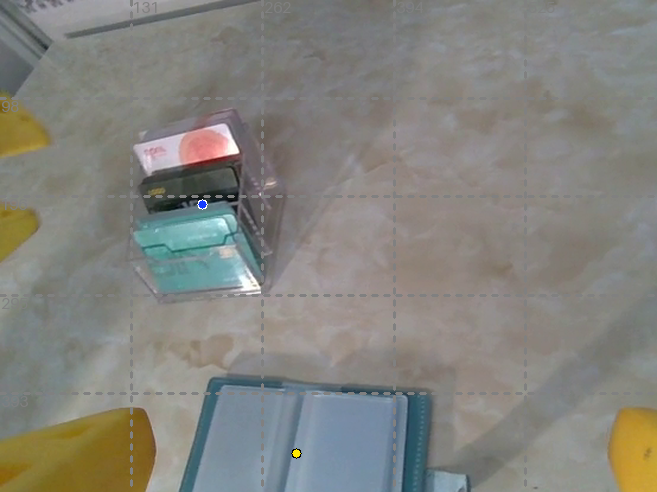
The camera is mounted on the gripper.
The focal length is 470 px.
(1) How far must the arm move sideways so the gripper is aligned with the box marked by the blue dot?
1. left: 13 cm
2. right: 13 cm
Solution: 1
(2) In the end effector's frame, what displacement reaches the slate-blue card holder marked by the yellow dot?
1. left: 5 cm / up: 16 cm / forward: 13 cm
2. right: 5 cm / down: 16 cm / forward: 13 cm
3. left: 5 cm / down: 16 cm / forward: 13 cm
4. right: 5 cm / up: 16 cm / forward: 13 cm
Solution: 3
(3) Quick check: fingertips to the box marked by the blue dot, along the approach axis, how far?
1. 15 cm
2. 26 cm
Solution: 2
